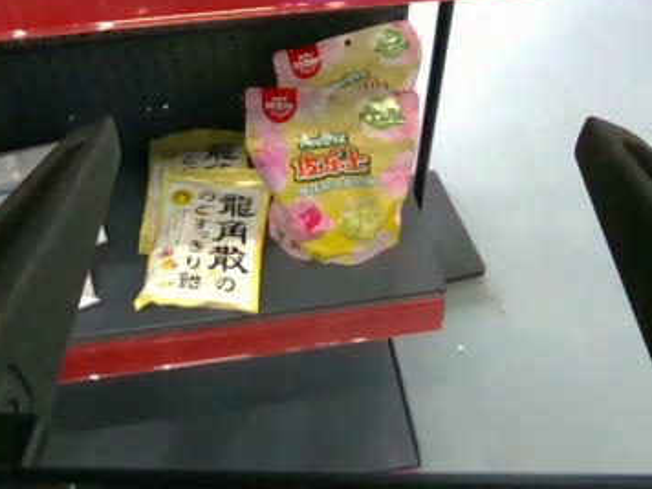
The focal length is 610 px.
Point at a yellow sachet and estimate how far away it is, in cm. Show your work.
Location: (213, 206)
Opposite edges: (159, 234), (262, 246)
Size in the image = √((262 - 159)² + (246 - 234)²) = 104 px
Real size ≈ 11.9 cm
Distance = focal length · real size / size in the image = 610 · 11.9 / 104 = 69.8 cm
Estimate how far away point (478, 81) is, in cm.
167.9
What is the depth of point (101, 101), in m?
0.789
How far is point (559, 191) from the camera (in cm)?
143.2
